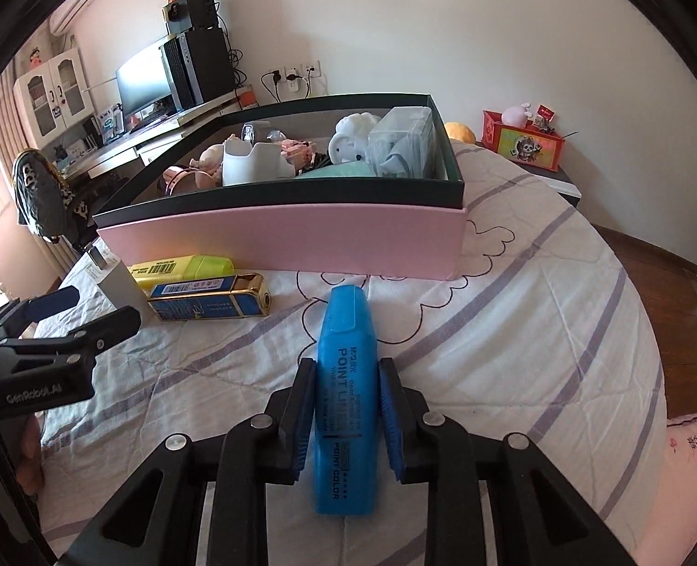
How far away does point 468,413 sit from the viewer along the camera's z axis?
0.101m

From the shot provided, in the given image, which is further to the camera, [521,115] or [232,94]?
[232,94]

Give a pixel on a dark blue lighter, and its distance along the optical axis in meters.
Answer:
(210,301), 0.144 meters

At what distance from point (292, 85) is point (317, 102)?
3.589ft

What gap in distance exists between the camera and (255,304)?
0.145m

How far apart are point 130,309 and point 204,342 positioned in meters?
0.053

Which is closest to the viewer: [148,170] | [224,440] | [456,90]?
[224,440]

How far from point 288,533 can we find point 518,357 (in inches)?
4.90

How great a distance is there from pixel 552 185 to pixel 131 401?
1.234m

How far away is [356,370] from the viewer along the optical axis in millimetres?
107

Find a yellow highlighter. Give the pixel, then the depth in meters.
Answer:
(183, 268), 0.165 meters

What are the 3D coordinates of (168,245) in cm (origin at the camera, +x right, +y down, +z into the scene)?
(-12.6, -2.8, 17.0)

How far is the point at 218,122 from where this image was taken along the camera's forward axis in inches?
12.49

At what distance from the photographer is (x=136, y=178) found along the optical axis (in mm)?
210

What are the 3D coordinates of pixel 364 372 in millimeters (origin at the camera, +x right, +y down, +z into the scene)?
(6, 34, 107)

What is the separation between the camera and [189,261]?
0.551 feet

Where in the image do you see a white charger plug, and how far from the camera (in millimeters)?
[118,284], 132 millimeters

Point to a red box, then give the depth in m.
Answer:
(526,140), 0.868 m

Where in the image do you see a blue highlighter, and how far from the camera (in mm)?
(347, 397), 101 mm

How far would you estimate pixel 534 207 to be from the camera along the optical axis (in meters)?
0.192

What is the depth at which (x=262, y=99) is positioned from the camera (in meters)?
1.156

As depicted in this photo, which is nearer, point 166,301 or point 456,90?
point 166,301
